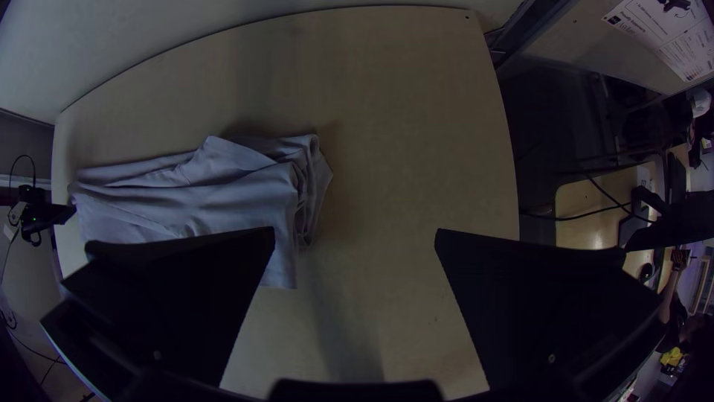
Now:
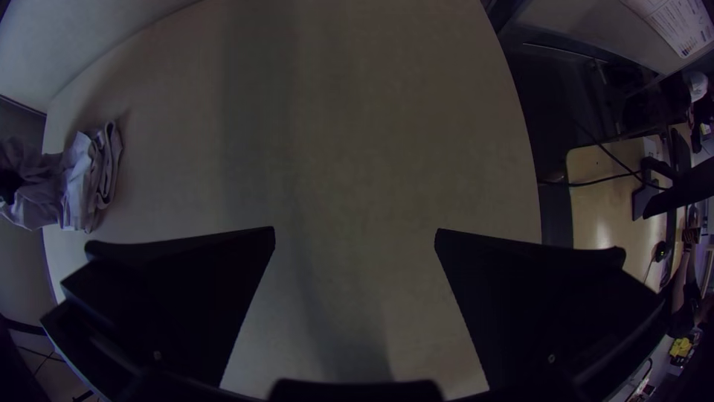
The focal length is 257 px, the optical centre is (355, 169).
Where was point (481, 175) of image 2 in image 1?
[469, 228]
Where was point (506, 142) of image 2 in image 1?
[495, 198]
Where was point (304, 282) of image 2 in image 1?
[317, 312]
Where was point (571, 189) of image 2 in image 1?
[557, 223]
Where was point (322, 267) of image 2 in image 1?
[332, 301]
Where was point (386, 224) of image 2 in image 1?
[386, 269]
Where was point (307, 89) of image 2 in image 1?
[319, 150]
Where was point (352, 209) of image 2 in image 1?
[358, 257]
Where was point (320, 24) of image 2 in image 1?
[330, 79]
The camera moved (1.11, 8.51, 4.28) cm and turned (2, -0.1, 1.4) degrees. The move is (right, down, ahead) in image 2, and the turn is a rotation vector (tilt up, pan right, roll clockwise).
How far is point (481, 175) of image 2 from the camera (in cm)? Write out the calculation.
Same point in image 1: (469, 228)
Lens distortion: too large to triangulate
Depth by eye ≈ 28.8 cm
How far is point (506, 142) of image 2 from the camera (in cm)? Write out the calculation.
Same point in image 1: (495, 198)
Lens distortion: too large to triangulate
Depth by eye ≈ 29.3 cm
